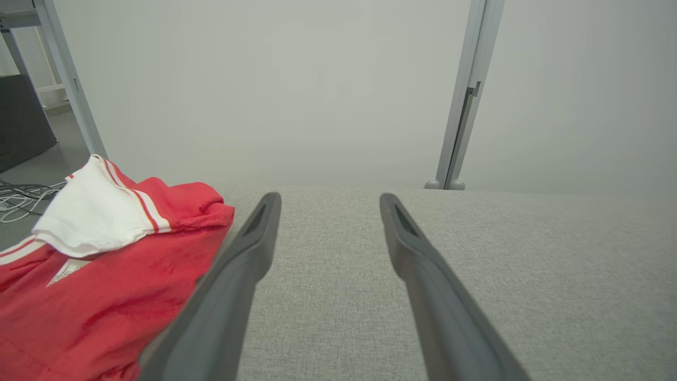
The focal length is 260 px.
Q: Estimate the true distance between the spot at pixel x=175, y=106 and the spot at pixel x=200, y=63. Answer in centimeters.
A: They're about 14.2 centimetres apart.
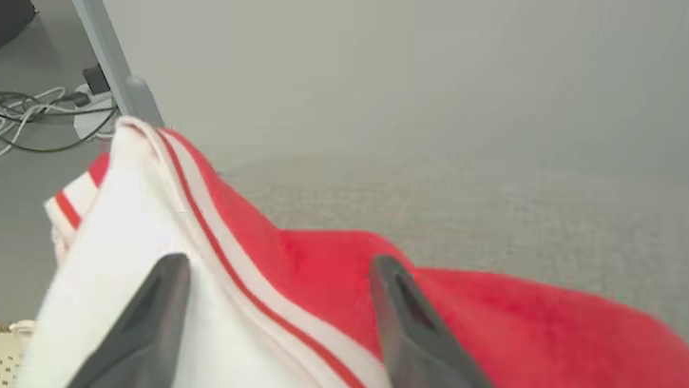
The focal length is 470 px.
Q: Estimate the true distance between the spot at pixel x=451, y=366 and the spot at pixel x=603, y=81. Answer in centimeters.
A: They're about 50.2 centimetres apart.
